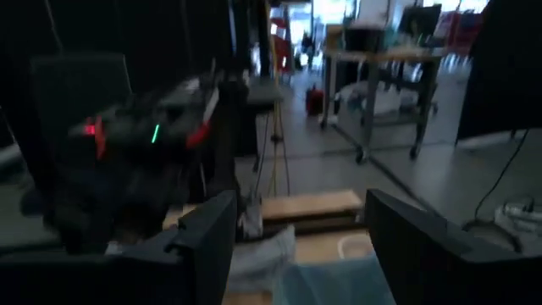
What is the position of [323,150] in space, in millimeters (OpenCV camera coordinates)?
(539, -45, 3030)

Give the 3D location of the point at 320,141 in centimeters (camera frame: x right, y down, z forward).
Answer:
(54.4, -14.7, 323.1)

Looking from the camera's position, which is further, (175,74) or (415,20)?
(415,20)

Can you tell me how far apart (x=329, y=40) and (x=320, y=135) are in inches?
43.42

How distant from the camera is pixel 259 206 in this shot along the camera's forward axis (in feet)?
2.671

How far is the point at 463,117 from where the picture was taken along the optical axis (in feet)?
9.480

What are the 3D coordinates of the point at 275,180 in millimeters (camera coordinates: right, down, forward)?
(13, 230, 2475)

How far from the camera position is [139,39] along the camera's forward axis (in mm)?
2287

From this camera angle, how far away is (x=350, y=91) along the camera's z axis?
10.458ft

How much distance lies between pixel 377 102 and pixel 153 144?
266.4 centimetres

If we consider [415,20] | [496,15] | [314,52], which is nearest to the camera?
[496,15]

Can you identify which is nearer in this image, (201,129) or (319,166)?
(201,129)

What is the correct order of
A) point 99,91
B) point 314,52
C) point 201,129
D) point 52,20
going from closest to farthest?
1. point 201,129
2. point 99,91
3. point 52,20
4. point 314,52

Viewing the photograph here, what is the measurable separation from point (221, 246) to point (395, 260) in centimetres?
5.3

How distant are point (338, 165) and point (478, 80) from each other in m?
1.658

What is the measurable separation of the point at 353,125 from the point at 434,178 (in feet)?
4.391

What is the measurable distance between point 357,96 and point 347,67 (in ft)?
2.901

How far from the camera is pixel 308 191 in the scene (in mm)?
2274

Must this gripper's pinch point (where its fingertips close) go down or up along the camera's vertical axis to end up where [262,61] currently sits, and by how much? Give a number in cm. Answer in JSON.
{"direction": "up", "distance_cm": 48.9}

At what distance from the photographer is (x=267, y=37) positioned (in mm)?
1310

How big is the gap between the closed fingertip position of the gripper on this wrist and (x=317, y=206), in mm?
736

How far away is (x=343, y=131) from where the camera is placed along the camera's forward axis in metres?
3.498

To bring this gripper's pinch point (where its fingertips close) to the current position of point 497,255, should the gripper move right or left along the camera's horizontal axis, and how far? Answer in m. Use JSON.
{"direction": "right", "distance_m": 0.037}

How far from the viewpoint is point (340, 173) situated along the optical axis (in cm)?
253.5

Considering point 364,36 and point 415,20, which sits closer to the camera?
point 364,36

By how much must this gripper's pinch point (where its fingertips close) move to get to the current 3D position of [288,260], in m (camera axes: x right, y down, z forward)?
(0.018, 0.198, 0.451)

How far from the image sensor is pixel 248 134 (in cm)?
267.5
